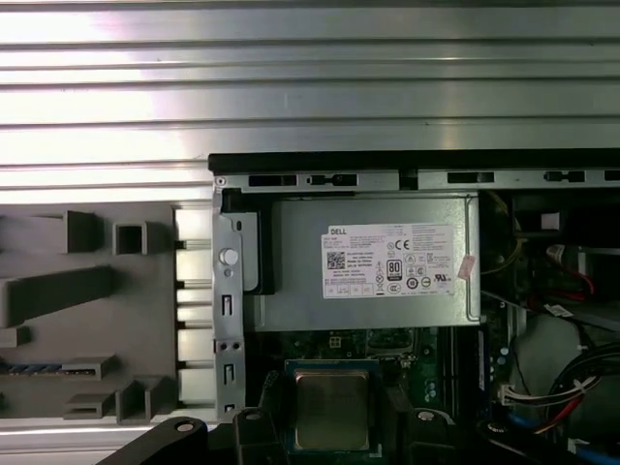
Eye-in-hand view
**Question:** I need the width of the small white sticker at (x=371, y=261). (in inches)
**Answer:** To fit around the small white sticker at (x=371, y=261), the fingers should spread 1.6 in.

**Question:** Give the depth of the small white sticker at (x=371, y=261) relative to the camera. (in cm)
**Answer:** The z-distance from the camera to the small white sticker at (x=371, y=261) is 22.5 cm.

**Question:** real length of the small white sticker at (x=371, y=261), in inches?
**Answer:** The real-world length of the small white sticker at (x=371, y=261) comes to approximately 3.0 in.

